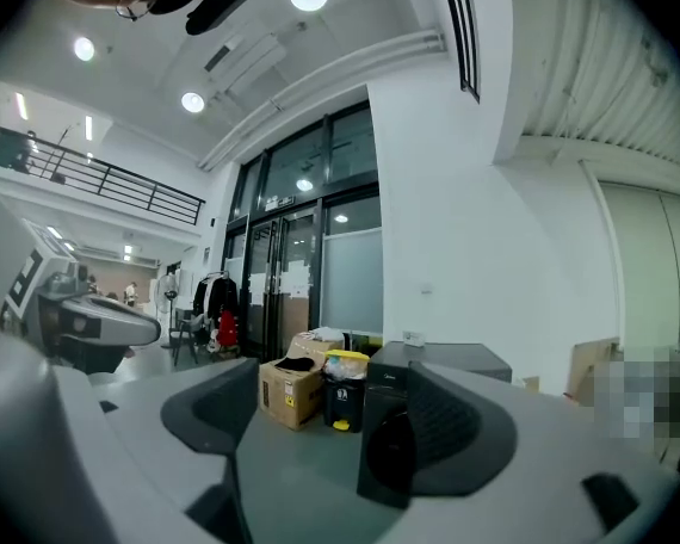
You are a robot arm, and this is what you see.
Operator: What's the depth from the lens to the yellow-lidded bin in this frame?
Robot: 126 centimetres
